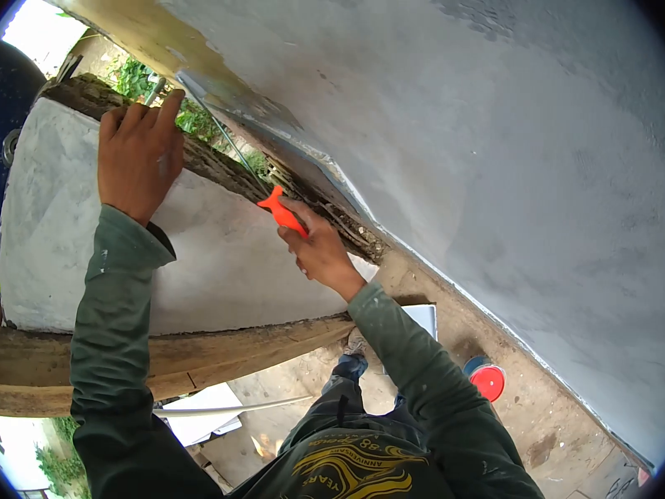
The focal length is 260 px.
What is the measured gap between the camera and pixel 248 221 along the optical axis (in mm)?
420

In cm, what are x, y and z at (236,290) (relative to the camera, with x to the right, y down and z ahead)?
(-19.4, 8.2, 48.8)

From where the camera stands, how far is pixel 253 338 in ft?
1.88

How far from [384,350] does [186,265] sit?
12.55 inches

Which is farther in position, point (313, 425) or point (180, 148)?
point (313, 425)

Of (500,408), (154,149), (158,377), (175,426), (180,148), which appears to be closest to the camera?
(154,149)

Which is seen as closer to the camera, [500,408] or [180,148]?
[180,148]

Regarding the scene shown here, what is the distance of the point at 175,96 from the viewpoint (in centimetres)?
18.7

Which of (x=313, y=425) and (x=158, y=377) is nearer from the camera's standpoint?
(x=158, y=377)

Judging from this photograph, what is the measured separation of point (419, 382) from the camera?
11.29 inches

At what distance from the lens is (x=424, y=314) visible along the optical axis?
111.9cm

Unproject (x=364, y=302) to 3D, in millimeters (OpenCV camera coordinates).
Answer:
(41, 68, 324)

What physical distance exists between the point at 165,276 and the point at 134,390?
0.18m

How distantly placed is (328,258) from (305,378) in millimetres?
1189

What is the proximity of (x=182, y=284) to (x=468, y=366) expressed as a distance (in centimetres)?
120.8

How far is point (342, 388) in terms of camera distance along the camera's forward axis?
31.14 inches

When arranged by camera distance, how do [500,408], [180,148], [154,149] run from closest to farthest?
[154,149] → [180,148] → [500,408]

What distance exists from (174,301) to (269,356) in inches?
12.11

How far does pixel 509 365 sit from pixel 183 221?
1.42 m

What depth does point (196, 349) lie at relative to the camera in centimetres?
40.5

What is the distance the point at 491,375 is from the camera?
2.727 feet

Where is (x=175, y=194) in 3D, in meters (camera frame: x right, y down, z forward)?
(-0.200, -0.071, 0.278)

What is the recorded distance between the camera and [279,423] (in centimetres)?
123.6
